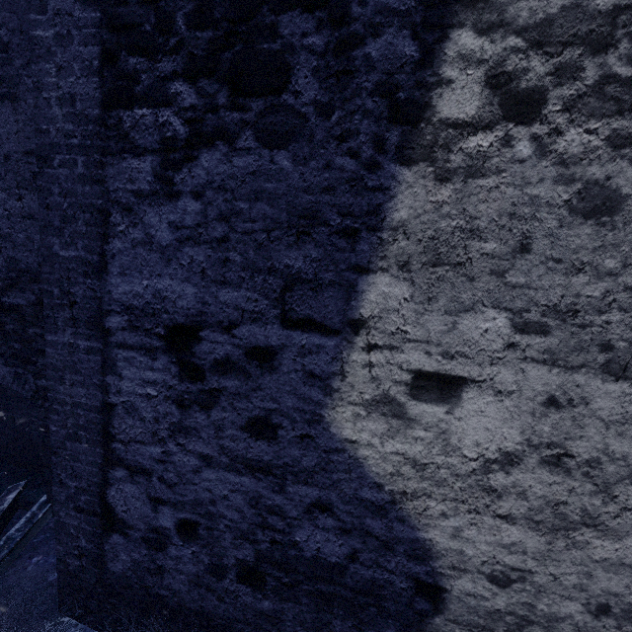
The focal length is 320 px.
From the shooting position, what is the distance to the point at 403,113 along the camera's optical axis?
4.58 ft

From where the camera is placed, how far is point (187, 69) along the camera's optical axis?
5.10 ft

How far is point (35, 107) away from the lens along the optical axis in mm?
1750

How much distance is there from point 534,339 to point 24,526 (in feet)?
14.9

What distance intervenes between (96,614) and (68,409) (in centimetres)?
157

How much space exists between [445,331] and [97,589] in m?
2.94

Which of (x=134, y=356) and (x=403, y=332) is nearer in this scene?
(x=403, y=332)

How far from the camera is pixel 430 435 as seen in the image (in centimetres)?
159

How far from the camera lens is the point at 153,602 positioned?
2.15m

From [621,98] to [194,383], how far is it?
2.34 m

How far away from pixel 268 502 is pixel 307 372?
0.84 meters

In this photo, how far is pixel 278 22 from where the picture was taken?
144cm

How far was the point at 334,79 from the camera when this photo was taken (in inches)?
56.3

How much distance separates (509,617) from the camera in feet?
5.45

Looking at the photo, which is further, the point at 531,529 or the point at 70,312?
the point at 70,312

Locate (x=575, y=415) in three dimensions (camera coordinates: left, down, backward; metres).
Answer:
(-1.19, 0.45, -1.45)

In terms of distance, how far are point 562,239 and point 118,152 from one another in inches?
86.8

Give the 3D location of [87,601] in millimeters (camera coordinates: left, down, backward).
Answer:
(1645, 2057, -2273)

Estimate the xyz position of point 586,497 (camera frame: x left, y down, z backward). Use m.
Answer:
(-1.28, 0.86, -1.49)

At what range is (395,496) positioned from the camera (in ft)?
5.52

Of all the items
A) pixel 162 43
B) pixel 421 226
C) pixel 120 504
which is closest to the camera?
pixel 421 226

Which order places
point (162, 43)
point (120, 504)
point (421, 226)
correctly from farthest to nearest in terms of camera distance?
point (120, 504) → point (162, 43) → point (421, 226)

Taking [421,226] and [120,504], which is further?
[120,504]
